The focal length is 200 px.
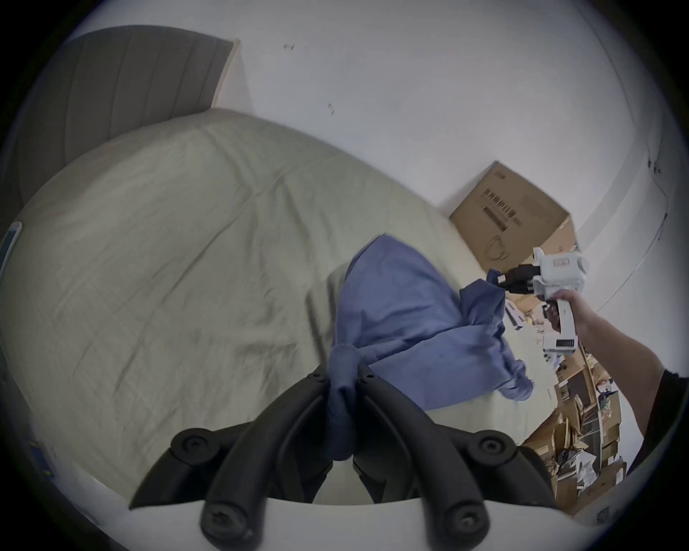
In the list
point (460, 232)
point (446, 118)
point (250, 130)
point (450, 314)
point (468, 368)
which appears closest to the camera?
point (468, 368)

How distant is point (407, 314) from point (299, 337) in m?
0.169

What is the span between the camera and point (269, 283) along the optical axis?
227mm

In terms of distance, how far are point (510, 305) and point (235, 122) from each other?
1.376 metres

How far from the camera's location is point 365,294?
0.930ft

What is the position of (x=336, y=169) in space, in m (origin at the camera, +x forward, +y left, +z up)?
(0.610, 0.029, 0.352)

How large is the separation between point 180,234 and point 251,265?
0.346 ft

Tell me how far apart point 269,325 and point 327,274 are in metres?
0.113

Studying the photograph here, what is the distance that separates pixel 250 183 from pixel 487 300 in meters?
0.537

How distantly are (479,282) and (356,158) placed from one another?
0.807 meters

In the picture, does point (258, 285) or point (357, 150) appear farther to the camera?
point (357, 150)

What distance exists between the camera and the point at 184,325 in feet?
0.490

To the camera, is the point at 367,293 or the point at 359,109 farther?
the point at 359,109

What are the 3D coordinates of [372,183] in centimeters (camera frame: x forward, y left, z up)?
(69.2, -10.0, 33.8)

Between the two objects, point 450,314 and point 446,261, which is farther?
point 446,261

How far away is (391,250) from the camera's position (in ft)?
1.317

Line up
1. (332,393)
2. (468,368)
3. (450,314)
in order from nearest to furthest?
(332,393), (468,368), (450,314)

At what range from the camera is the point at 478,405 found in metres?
0.261

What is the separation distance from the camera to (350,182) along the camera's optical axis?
58.1 centimetres

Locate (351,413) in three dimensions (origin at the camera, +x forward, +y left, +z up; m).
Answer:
(0.084, -0.003, -0.066)

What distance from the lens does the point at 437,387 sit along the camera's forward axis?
0.781 ft

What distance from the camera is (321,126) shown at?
31.80 inches

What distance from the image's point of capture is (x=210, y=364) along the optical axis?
0.143 meters
